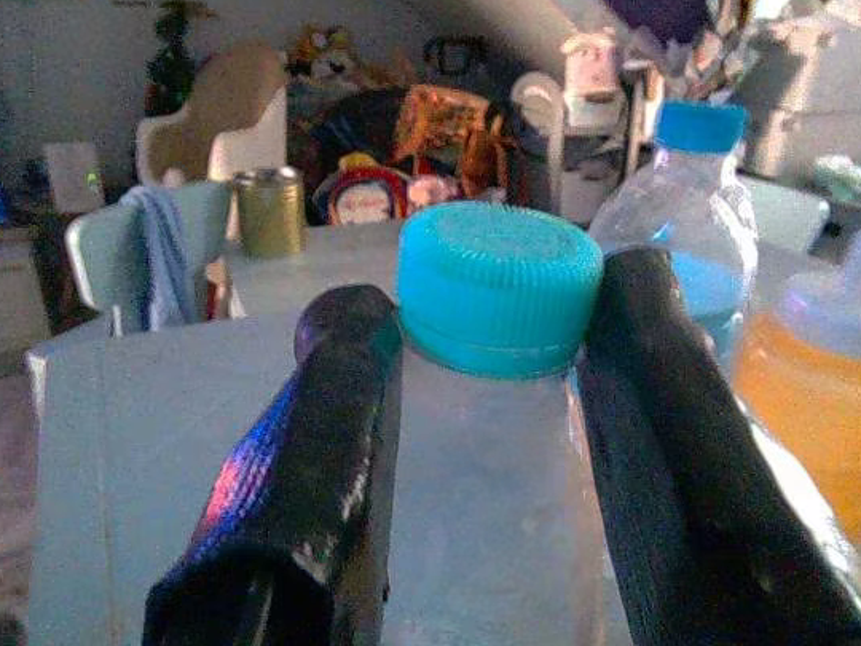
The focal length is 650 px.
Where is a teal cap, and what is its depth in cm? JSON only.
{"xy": [498, 281], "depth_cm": 8.9}
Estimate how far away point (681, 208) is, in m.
0.230
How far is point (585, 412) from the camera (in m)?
0.094
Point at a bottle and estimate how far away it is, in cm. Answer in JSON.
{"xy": [686, 204], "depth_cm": 22.9}
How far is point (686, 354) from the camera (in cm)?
7.4
